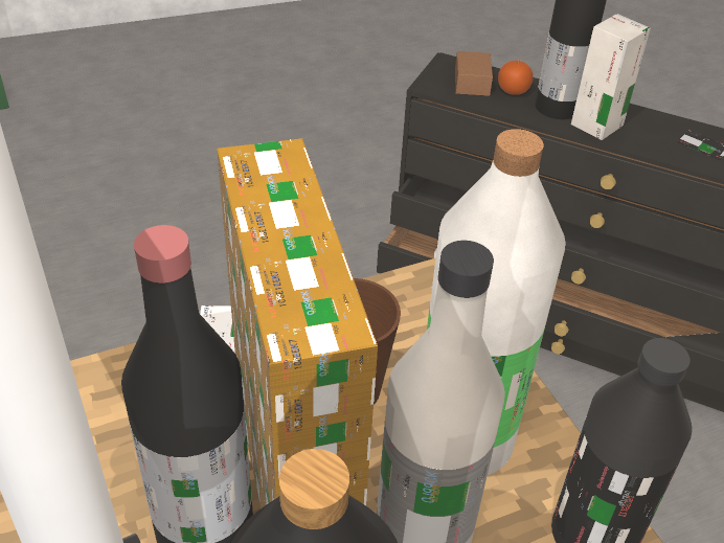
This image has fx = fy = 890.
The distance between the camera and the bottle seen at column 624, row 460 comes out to 59.8 cm.
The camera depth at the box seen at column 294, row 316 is 49.4 cm.
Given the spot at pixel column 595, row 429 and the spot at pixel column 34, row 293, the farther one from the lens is the spot at pixel column 595, row 429.
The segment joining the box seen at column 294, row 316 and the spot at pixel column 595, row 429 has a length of 24.2 cm.
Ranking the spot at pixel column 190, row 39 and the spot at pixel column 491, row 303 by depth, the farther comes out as the spot at pixel column 190, row 39.
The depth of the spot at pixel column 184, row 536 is 64.4 cm.
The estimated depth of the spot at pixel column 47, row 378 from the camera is 36.8 cm.
